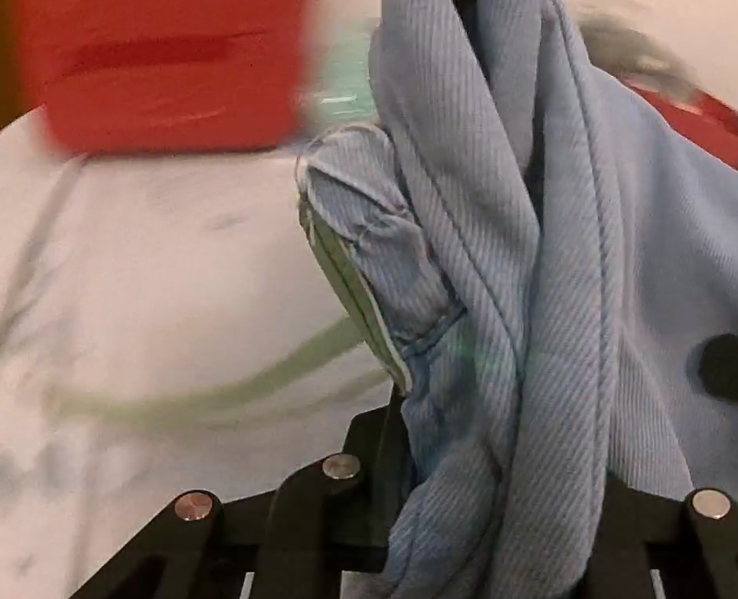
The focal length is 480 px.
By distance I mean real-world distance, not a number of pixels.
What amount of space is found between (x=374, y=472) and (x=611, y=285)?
55 mm

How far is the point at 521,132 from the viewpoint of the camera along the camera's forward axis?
8.8cm

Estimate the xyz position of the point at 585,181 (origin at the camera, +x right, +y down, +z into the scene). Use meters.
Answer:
(0.039, -0.021, 0.080)

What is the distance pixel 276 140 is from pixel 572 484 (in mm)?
507

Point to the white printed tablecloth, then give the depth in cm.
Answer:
(83, 345), 40.9 cm

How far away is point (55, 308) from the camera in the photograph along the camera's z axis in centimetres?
42.4

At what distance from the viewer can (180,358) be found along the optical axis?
41.9cm

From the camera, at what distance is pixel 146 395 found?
0.393 metres

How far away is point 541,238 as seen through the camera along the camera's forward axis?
82mm

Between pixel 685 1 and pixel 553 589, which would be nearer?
pixel 553 589

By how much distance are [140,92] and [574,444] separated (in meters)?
0.497

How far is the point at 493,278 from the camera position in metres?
0.082

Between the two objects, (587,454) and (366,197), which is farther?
(366,197)

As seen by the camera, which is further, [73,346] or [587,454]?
[73,346]

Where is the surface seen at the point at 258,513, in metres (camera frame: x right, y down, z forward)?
(-0.022, 0.040, 0.083)

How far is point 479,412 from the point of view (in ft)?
0.271

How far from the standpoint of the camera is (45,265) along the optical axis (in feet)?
1.474

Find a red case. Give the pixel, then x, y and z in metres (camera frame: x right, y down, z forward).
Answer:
(162, 31), at (-0.207, -0.242, 0.377)
